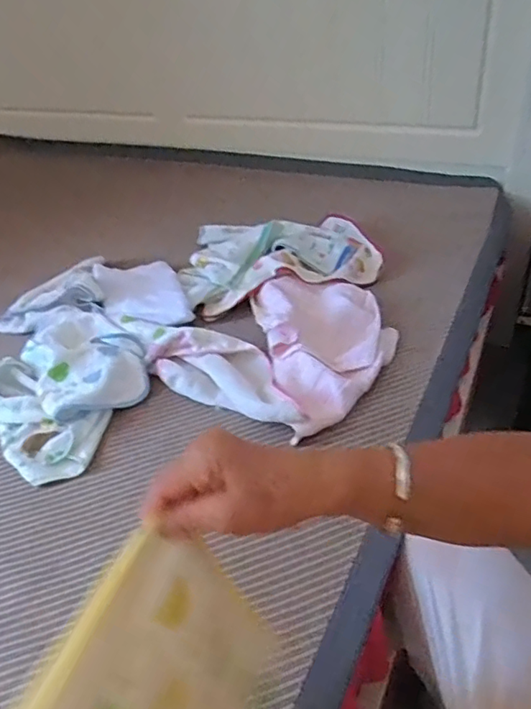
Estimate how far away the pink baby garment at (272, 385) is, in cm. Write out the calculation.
Opposite edges: (171, 390), (370, 290)
Physical size ≈ 35.0 cm
Apparent size = √((370 - 171)² + (390 - 290)²) = 223 px
Focal length ≈ 560 px
Distance = focal length × physical size / apparent size = 560 × 35.0 / 223 = 87.9 cm
